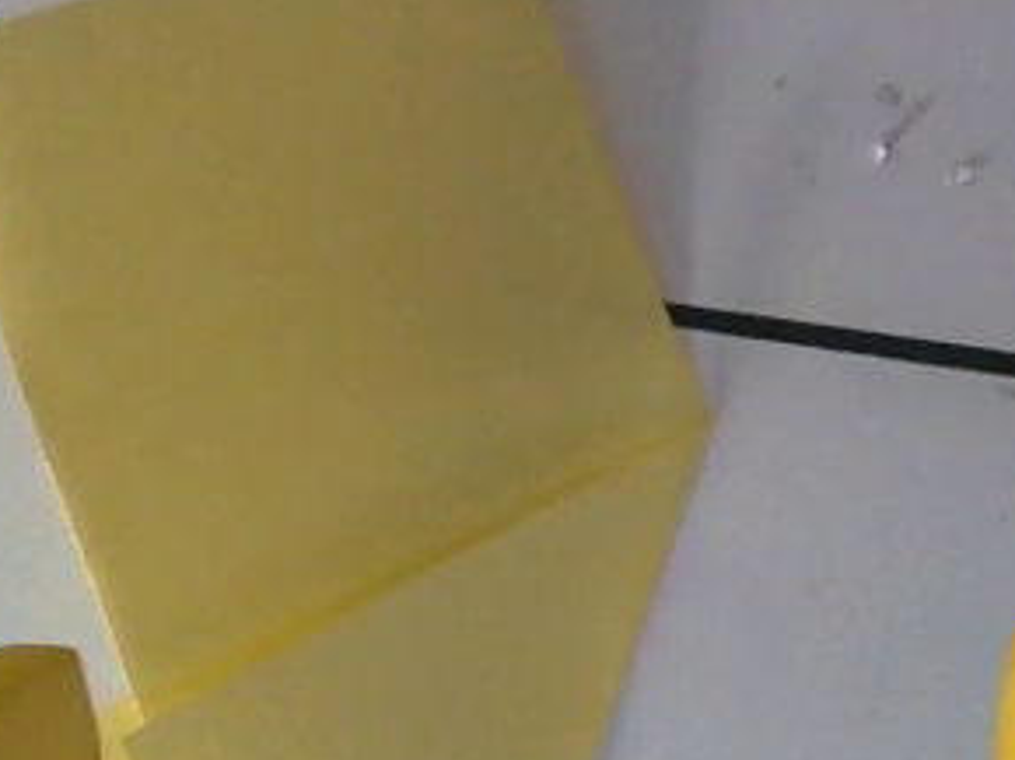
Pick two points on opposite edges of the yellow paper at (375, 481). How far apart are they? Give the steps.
Physical span: about 9.6 cm
Opposite edges: (89, 557), (698, 397)
Span in pixels = sqrt((698 - 89)^2 + (557 - 397)^2) = 630 px
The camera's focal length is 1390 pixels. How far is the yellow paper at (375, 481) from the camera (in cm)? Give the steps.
Depth = focal length * physical span / span in pixels = 1390 * 9.6 / 630 = 21.2 cm
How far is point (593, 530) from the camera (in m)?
0.22
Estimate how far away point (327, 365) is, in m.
0.21
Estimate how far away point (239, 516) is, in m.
0.20
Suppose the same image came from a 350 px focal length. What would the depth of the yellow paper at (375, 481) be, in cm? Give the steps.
Depth = focal length * physical span / span in pixels = 350 * 9.6 / 630 = 5.3 cm
